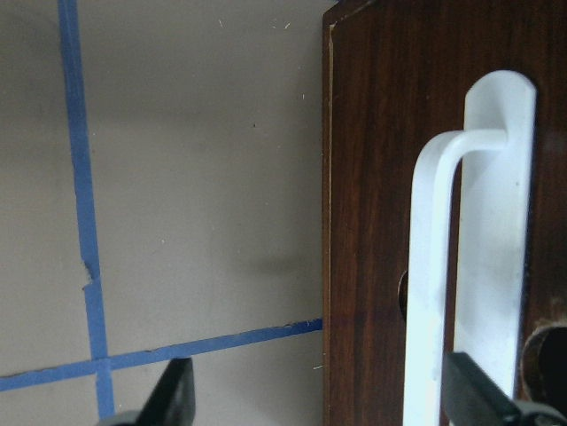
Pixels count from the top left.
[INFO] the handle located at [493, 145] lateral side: right
